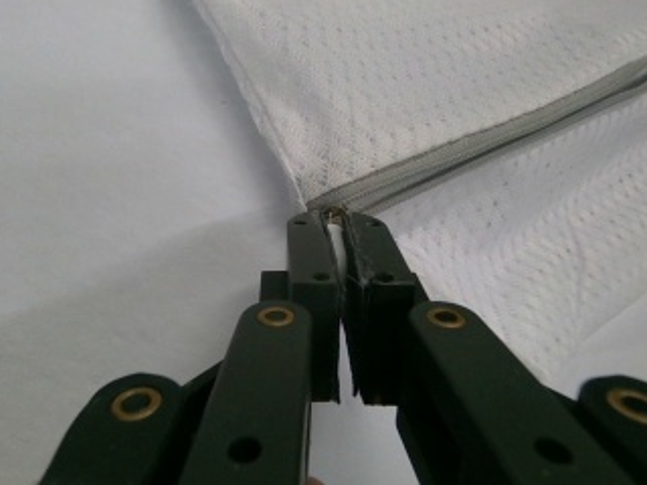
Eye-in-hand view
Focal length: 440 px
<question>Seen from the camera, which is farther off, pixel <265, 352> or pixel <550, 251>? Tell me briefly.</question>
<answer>Looks like pixel <550, 251>.</answer>
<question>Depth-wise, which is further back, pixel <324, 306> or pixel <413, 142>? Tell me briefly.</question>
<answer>It's pixel <413, 142>.</answer>
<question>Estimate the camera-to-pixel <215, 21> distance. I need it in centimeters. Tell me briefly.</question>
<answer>Pixel <215, 21> sits about 16.1 cm away.</answer>
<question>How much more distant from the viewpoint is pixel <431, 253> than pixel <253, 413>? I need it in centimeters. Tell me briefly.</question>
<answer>Roughly 10.6 cm.</answer>
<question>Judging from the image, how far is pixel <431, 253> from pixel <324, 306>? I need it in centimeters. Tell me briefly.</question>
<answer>Around 8.7 cm, point to point.</answer>
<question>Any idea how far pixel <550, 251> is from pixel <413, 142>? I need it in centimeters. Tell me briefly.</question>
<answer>Roughly 7.2 cm in a straight line.</answer>
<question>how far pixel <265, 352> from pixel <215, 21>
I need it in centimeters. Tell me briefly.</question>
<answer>I'd say 14.1 cm.</answer>
